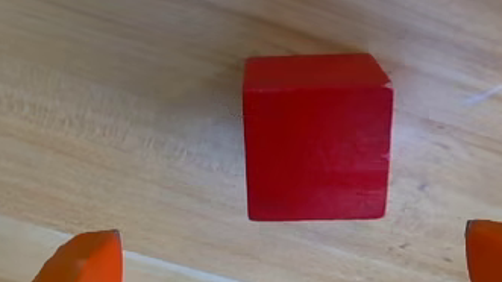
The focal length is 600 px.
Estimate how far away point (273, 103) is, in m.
0.157
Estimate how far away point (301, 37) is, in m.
0.189
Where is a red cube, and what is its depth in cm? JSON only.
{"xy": [317, 111], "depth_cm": 15.8}
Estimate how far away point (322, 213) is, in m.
0.172
